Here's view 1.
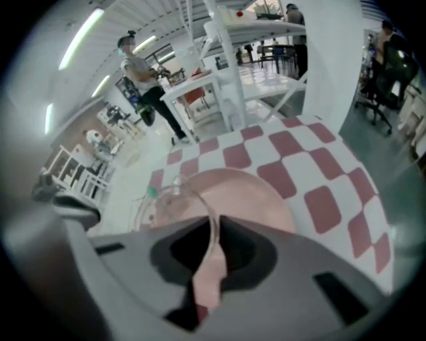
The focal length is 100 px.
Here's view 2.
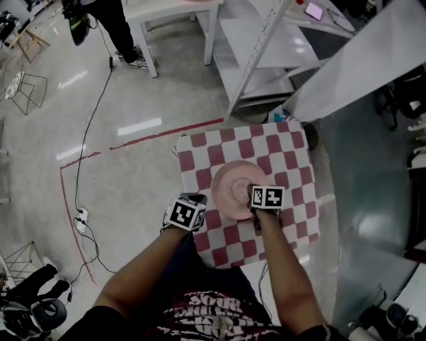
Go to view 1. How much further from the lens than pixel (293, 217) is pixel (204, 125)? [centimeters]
152.7 centimetres
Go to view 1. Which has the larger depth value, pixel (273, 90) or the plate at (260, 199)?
pixel (273, 90)
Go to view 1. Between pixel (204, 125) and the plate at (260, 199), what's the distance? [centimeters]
172.2 centimetres
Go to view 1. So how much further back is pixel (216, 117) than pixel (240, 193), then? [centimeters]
148.8 centimetres
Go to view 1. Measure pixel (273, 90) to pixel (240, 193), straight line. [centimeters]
70.7 centimetres
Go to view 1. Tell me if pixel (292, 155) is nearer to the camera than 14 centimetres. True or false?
false
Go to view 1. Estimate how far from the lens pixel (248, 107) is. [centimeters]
123.5 centimetres
